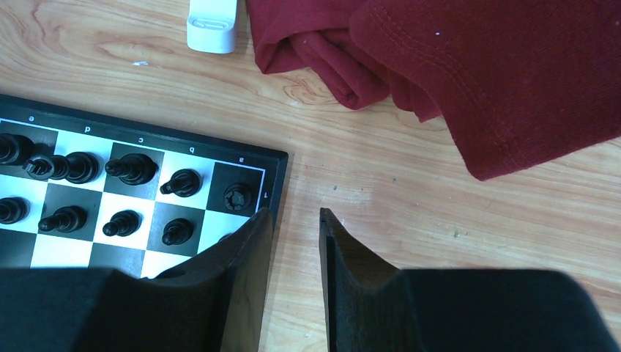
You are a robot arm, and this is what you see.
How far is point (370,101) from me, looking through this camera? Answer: 0.213 meters
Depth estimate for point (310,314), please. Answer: 0.229 meters
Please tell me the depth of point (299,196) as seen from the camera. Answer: 0.227 meters
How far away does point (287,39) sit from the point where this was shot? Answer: 0.203 meters
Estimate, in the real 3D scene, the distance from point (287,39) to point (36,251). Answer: 0.202 meters
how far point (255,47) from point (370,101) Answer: 0.085 meters
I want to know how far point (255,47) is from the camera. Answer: 0.210 meters
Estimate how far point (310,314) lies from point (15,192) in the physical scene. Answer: 0.204 meters
